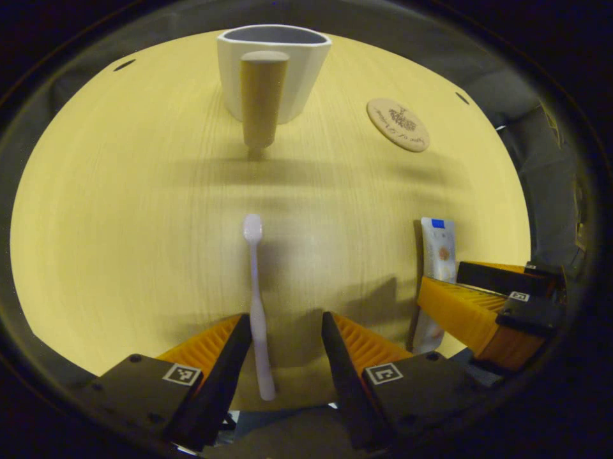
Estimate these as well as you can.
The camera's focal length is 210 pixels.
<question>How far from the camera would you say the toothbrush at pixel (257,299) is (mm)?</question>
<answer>133 mm</answer>
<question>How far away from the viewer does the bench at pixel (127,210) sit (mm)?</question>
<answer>124 mm</answer>
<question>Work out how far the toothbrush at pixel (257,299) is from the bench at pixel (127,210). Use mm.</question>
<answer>140 mm</answer>
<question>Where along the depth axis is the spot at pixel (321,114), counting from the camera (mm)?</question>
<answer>183 mm</answer>
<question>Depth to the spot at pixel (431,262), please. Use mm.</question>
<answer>164 mm</answer>
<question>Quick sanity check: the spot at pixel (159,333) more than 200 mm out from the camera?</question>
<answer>no</answer>
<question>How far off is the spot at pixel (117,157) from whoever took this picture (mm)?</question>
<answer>128 mm</answer>
